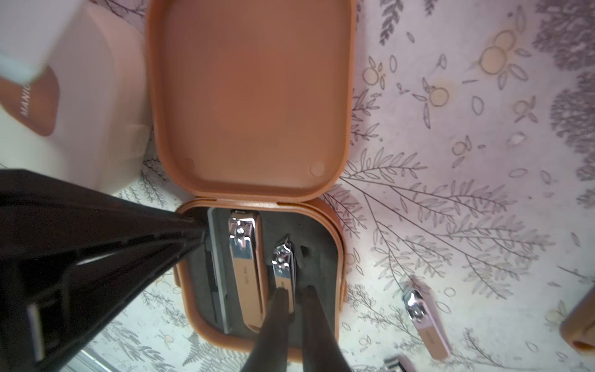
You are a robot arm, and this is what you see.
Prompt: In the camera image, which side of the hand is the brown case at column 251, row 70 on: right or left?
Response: left

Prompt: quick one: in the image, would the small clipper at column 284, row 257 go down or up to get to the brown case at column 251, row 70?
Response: up

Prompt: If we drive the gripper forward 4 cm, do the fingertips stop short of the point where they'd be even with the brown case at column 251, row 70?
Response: yes

